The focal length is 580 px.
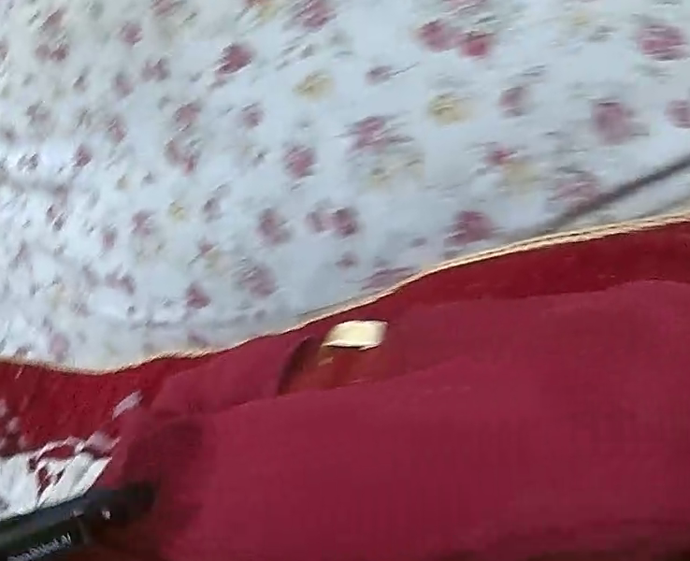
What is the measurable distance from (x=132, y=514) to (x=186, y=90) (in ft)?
1.17

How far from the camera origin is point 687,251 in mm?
284

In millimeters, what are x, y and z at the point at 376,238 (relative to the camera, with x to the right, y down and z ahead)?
(22, -30, 416)

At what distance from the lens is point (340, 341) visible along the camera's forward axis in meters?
0.36

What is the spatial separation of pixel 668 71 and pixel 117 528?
406 millimetres

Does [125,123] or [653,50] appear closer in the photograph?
[653,50]

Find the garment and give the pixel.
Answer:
[441, 479]

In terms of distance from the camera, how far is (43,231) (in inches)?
25.76

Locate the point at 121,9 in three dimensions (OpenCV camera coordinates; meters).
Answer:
(-0.221, -0.275, 0.489)

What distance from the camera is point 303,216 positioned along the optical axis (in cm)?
43.9

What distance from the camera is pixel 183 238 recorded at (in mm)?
510

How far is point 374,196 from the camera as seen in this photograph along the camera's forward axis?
0.41m

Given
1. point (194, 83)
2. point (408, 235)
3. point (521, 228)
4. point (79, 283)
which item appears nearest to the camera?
point (521, 228)

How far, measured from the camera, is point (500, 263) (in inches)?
14.27

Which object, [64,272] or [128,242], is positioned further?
[64,272]

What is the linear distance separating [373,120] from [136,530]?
11.74 inches

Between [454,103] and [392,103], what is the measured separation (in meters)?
0.04

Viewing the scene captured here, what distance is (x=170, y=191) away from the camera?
51.2 cm
